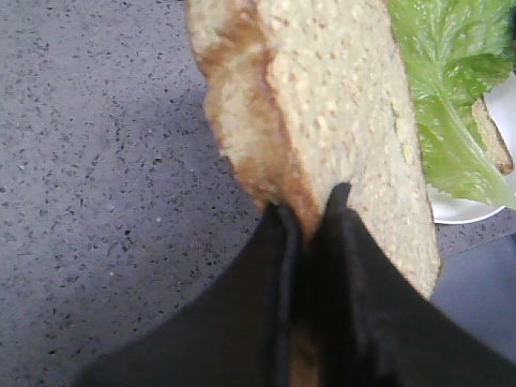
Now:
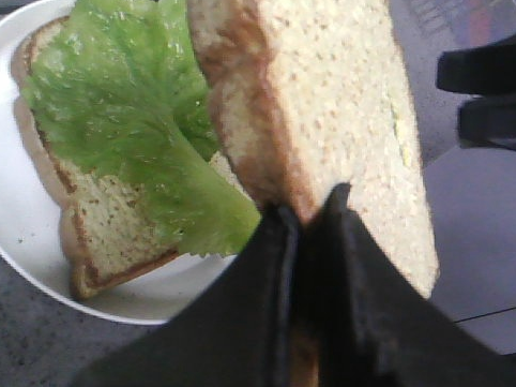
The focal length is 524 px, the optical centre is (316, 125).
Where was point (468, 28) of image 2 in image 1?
out of view
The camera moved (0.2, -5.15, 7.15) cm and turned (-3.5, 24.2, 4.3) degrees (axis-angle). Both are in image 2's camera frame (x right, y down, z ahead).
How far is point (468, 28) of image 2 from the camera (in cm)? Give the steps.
Same point in image 1: out of view, so can't triangulate
Estimated depth: about 71.7 cm
